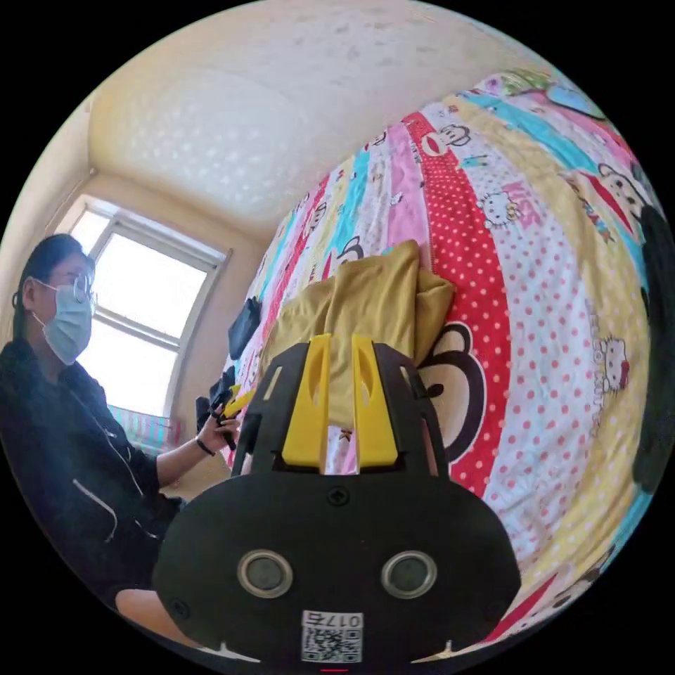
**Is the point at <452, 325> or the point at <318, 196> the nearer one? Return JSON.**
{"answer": "point at <452, 325>"}

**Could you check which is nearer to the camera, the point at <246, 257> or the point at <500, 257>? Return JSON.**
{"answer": "point at <500, 257>"}

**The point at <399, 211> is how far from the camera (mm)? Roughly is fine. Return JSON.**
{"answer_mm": 367}

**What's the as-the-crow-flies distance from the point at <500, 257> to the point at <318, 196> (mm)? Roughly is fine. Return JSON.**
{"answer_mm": 1030}

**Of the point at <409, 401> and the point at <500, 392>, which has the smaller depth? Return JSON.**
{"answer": "point at <409, 401>"}

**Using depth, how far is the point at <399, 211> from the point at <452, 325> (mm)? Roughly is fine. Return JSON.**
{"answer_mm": 308}

